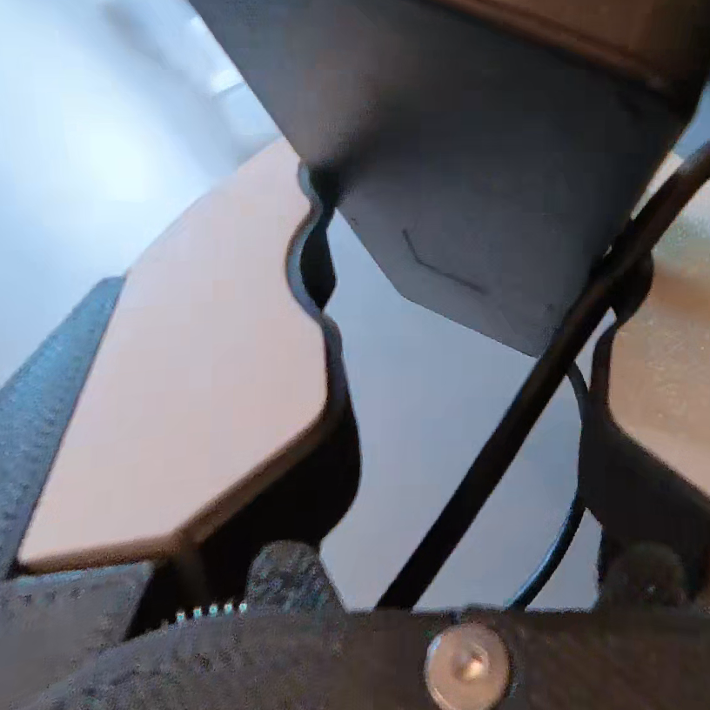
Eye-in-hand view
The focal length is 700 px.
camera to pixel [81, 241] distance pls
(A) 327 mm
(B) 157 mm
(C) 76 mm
A
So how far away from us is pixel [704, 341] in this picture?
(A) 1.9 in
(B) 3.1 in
B
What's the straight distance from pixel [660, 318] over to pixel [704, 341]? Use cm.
0.6 cm
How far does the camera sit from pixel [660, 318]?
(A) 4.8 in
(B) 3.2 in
B
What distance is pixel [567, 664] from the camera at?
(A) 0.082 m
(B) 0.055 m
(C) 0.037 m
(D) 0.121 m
B
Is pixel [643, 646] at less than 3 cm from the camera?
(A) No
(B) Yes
A
